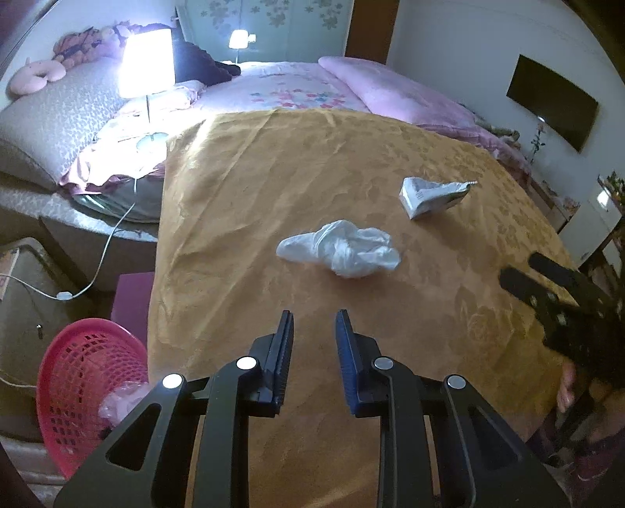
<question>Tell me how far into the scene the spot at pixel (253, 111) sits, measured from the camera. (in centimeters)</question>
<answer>Somewhere near 31.5 cm.</answer>
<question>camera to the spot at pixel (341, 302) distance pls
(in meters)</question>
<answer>About 0.149 m from the camera.</answer>
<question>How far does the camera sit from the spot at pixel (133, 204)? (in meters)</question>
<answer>Depth: 0.506 m.</answer>
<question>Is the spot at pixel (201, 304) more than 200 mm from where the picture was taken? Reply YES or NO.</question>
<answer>NO</answer>
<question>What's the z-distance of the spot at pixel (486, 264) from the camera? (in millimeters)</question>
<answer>Around 190 mm.</answer>
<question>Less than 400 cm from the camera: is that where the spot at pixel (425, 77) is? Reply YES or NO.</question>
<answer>YES</answer>
